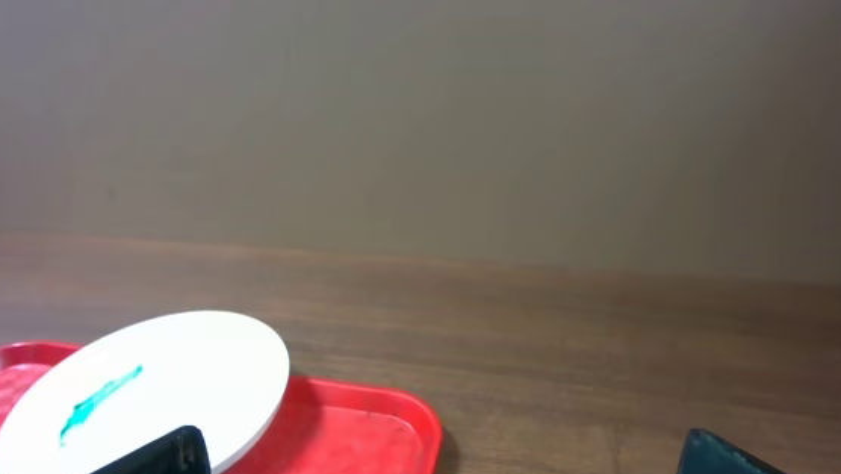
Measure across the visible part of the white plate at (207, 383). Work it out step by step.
Actual size ≈ 18.1 cm
Edges: (5, 422), (286, 382)
Apparent size = sqrt((286 - 5)^2 + (422 - 382)^2) = 284 px
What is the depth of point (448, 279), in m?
0.584
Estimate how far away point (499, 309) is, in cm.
51.6
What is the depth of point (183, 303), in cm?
53.0
